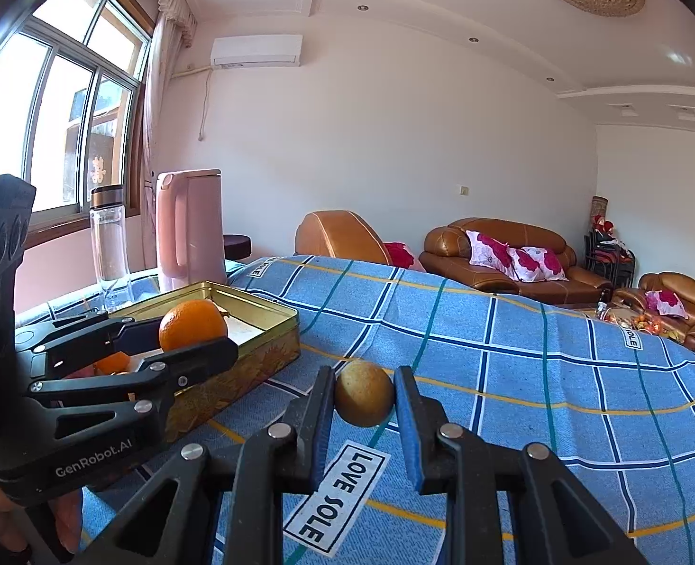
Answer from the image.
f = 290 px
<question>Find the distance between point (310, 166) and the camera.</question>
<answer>around 2.40 m</answer>
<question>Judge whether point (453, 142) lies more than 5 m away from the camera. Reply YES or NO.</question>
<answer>NO</answer>
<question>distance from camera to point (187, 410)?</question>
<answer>around 0.19 m</answer>
